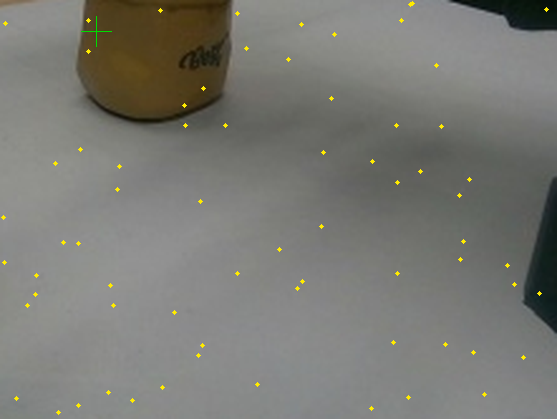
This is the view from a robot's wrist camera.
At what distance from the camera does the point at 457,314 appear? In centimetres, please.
20.4 cm
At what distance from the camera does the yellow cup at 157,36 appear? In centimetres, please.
26.1 cm
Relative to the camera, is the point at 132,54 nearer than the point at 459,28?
yep
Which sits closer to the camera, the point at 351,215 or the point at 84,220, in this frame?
the point at 84,220
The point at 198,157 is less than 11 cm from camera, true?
nope
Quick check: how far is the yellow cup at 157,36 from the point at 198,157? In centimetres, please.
6.1 cm
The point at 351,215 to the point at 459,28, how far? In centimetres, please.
34.2 cm
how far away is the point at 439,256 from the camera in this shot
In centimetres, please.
23.3 cm
